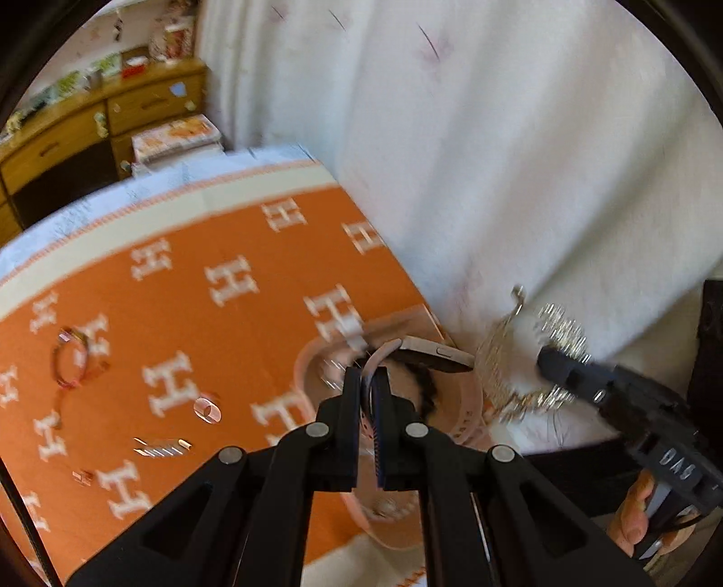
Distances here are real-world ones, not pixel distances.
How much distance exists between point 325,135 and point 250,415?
446mm

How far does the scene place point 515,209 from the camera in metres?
0.200

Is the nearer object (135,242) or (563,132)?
(563,132)

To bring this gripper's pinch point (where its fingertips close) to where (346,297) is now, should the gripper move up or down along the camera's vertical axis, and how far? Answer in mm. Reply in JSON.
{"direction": "up", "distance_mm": 44}

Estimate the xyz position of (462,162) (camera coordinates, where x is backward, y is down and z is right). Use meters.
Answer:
(-0.233, -0.140, 0.100)

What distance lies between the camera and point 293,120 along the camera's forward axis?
0.428m

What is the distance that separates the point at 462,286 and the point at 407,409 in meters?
0.222

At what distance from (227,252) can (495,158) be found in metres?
0.287

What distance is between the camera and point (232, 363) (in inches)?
8.69

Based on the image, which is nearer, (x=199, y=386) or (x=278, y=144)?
(x=199, y=386)

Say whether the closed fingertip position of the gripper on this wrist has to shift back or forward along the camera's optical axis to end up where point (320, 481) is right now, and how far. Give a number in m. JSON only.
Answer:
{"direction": "back", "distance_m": 0.065}

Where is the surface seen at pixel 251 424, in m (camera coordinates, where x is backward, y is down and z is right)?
(-0.199, 0.096, -0.088)

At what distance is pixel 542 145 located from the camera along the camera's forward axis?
6.06 inches

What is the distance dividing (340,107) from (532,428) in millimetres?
518

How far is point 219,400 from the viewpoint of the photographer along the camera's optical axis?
20.1cm

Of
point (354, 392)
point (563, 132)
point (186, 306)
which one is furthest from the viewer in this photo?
point (186, 306)

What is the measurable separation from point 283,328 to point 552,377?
219 mm

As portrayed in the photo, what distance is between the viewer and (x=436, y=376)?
0.840ft

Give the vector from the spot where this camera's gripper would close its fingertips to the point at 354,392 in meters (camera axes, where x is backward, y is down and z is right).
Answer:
(0.026, -0.001, -0.002)

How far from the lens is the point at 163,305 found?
224mm

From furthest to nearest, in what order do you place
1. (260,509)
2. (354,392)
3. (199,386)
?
(199,386), (354,392), (260,509)

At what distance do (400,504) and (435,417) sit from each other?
88 millimetres

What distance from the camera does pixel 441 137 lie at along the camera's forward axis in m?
0.227

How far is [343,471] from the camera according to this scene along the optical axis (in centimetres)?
6.7

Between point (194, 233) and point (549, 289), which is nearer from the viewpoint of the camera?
point (549, 289)

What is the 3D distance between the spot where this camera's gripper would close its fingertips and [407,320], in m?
0.122

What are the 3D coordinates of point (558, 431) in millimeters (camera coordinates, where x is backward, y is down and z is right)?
(-218, 134, 211)
